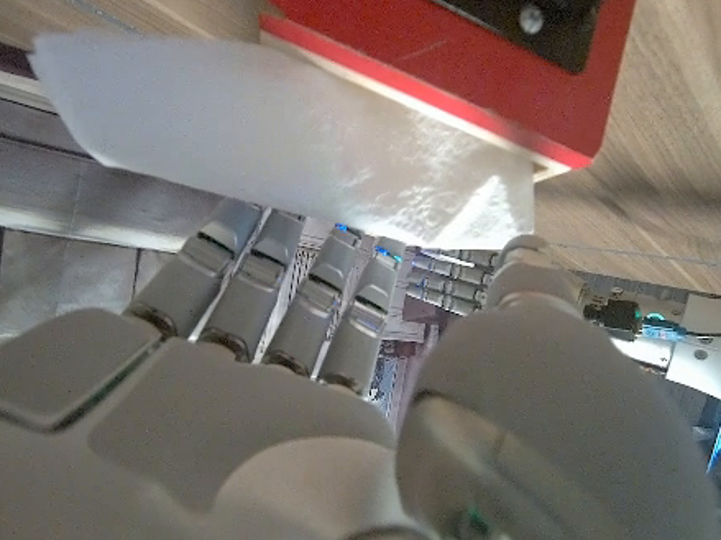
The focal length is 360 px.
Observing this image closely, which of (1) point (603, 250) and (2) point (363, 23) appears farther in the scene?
(1) point (603, 250)

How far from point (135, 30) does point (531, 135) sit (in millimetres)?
385

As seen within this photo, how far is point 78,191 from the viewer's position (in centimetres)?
53.1

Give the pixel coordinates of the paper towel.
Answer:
[303, 130]

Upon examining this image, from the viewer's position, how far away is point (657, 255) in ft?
1.79

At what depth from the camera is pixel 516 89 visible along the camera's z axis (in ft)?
0.39

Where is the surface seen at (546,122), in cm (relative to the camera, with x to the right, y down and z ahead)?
(5.7, -4.3, 12.1)

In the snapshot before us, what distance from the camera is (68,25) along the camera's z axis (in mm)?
364

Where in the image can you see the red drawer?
[470, 40]

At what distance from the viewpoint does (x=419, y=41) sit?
10.8 centimetres

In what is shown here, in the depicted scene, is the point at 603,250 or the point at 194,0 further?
the point at 603,250

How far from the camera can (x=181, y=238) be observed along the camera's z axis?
1.969 ft

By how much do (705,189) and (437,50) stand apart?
0.34 metres

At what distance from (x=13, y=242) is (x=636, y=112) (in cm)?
73.8

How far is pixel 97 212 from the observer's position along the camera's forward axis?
0.54m

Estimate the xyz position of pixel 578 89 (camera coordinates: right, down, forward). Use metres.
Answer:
(0.069, -0.053, 0.123)

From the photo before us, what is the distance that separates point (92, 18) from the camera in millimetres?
335

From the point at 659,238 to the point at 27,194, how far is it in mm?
859

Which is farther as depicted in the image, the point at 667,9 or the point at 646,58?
the point at 646,58
